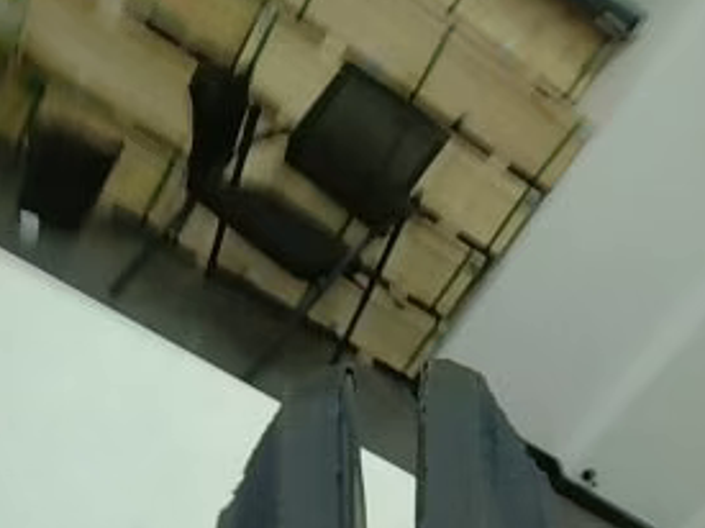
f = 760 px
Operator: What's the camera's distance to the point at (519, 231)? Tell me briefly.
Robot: The camera is 272 cm from the point at (519, 231).
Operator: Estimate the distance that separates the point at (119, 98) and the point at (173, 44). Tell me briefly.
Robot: About 27 cm.
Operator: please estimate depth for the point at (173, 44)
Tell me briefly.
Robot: Roughly 285 cm.
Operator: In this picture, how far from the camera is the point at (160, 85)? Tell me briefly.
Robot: About 275 cm from the camera.
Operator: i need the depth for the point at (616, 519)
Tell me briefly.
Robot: Approximately 277 cm.
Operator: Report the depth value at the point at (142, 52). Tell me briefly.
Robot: Approximately 274 cm.
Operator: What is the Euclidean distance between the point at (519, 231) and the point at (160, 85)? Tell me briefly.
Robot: I get 131 cm.
